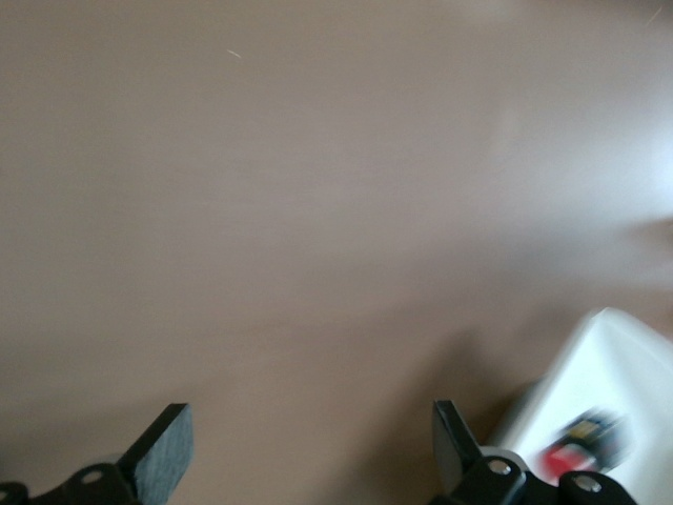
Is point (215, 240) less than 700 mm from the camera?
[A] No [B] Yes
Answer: [B]
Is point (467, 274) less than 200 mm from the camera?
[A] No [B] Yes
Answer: [A]
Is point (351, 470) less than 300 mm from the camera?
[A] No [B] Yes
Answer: [A]
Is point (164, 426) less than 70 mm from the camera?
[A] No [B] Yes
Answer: [A]
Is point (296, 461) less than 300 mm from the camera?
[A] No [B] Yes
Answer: [A]
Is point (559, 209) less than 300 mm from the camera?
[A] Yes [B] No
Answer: [B]
